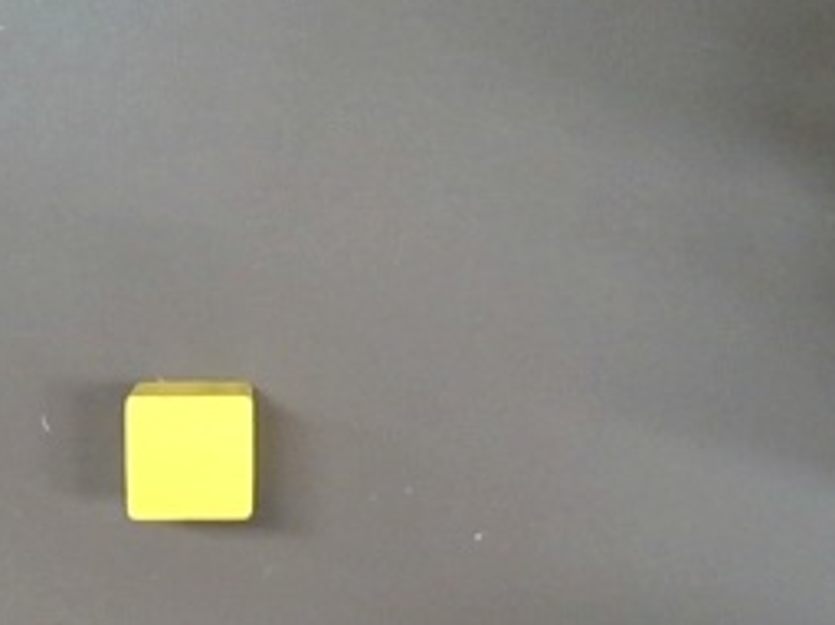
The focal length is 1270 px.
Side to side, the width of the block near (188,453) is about 5.4 cm.
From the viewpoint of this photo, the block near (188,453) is 49.6 cm away.
